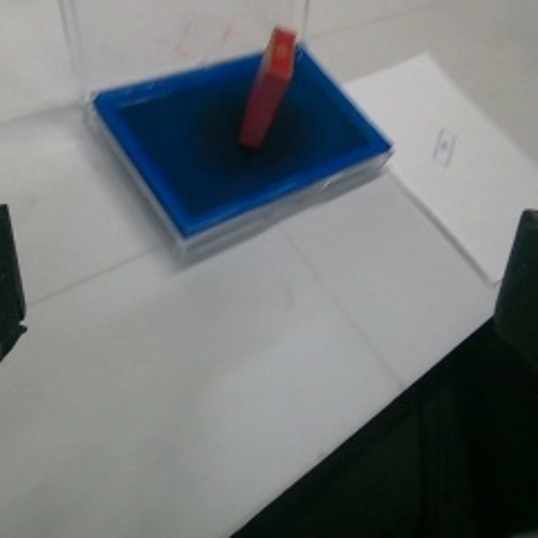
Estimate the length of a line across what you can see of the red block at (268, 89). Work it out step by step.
Real size ≈ 5.2 cm
Endpoints: (248, 147), (290, 31)
Apparent size = √((290 − 248)² + (147 − 31)²) = 123 px
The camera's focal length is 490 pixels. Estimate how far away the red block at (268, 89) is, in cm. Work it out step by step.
Distance from the camera = focal length × real size ÷ apparent size = 490 × 5.2 ÷ 123 = 20.7 cm
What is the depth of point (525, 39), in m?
0.395
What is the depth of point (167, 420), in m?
0.175
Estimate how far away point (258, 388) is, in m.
0.190
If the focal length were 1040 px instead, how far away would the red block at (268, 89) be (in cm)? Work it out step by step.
Distance from the camera = focal length × real size ÷ apparent size = 1040 × 5.2 ÷ 123 = 44.0 cm
